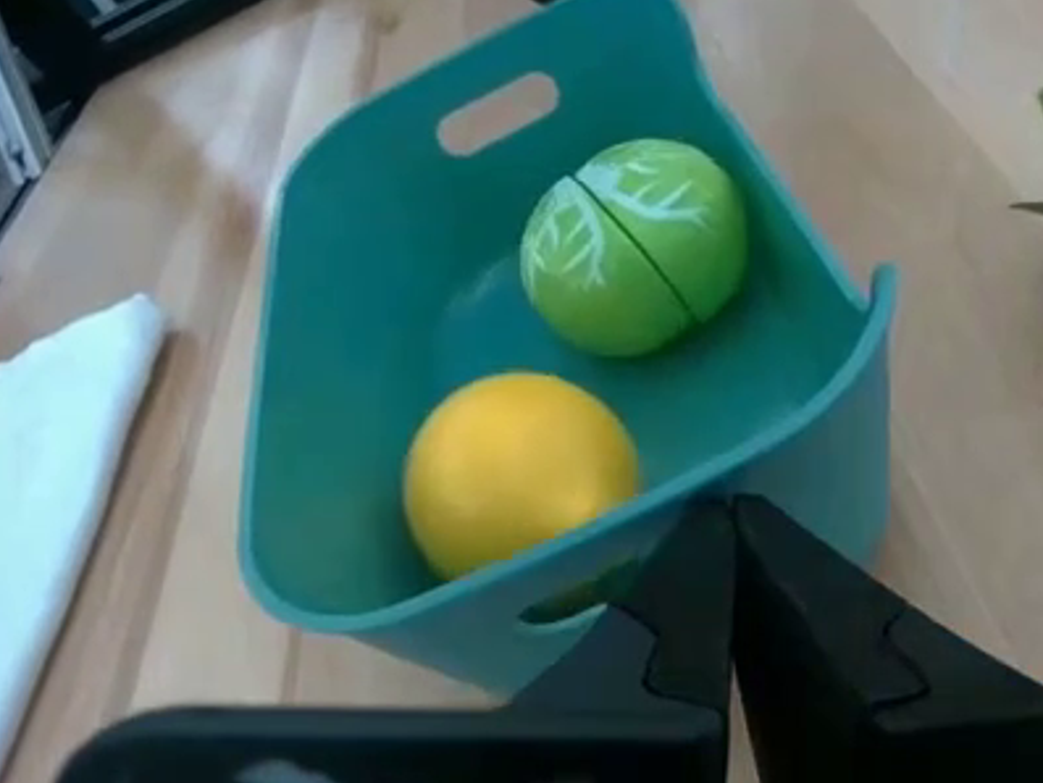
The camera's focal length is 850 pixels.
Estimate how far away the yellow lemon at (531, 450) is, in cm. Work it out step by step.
Real size ~ 4.1 cm
Edge pixels: (404, 509), (612, 414)
Apparent size = sqrt((612 - 404)**2 + (509 - 414)**2) = 229 px
Distance from the camera = focal length * real size / apparent size = 850 * 4.1 / 229 = 15.2 cm
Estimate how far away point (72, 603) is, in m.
0.229
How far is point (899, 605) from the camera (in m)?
0.073
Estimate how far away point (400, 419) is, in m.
0.201
